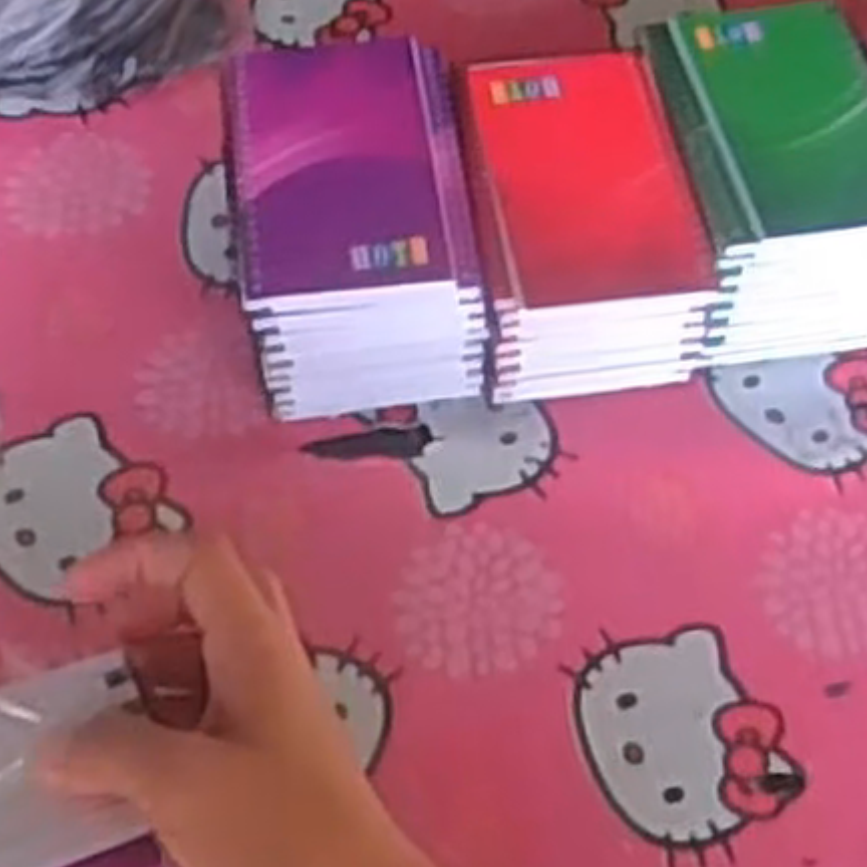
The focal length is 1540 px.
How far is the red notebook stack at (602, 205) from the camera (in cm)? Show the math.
Endpoints: (571, 55), (609, 393)
Real size ≈ 14.8 cm
Size in the image = √((609 − 571)² + (393 − 55)²) = 340 px
Depth = focal length × real size / size in the image = 1540 × 14.8 / 340 = 67.0 cm
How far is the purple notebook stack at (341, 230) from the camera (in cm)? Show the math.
Endpoints: (327, 45), (377, 410)
Real size ≈ 15.8 cm
Size in the image = √((377 − 327)² + (410 − 45)²) = 368 px
Depth = focal length × real size / size in the image = 1540 × 15.8 / 368 = 66.1 cm
